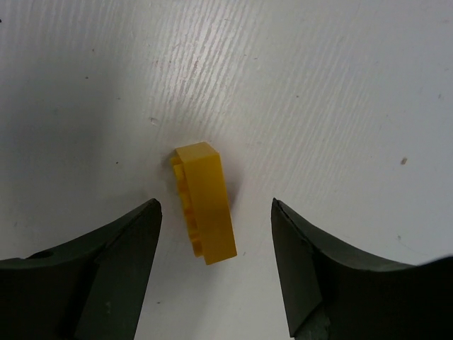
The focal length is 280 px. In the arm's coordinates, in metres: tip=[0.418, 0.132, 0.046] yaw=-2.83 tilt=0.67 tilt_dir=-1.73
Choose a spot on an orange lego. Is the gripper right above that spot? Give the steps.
Orange lego: pixel (204, 212)
Going straight down, the gripper lands at: (215, 205)
Error right in the picture: about -0.005 m
Error up in the picture: about -0.003 m
Picture right, in the arm's axes = (cos(yaw), sin(yaw)) = (cos(-2.83), sin(-2.83)) = (-0.952, -0.307)
Picture up, in the arm's axes = (-sin(yaw), cos(yaw)) = (0.307, -0.952)
Move = error right * picture right + error up * picture up = -0.005 * (-0.952, -0.307) + (-0.003) * (0.307, -0.952) = (0.004, 0.004) m
Target = tip + move = (0.418, 0.132) + (0.004, 0.004) = (0.422, 0.136) m
Distance to move = sqrt(0.004^2 + 0.004^2) = 0.006 m
Lined up (within 0.02 m)? 0.006 < 0.02, so yes
